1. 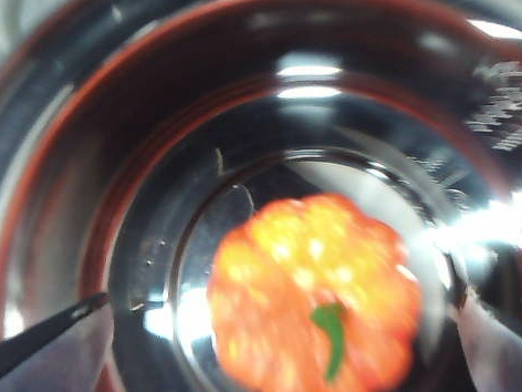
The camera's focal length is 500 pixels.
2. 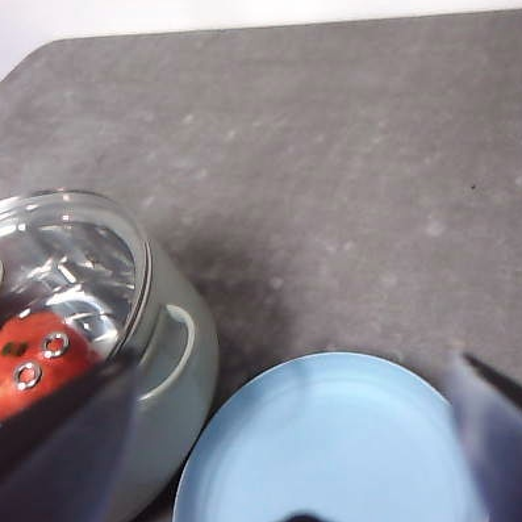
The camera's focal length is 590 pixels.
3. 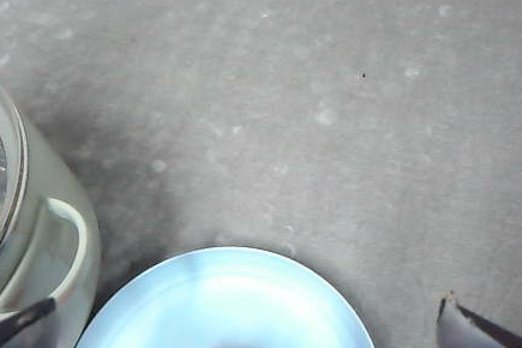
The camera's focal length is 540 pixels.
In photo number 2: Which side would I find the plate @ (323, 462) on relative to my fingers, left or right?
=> right
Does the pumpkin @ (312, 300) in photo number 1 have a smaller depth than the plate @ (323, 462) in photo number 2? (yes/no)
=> yes
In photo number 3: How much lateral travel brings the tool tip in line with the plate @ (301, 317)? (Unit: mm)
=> right: 35 mm
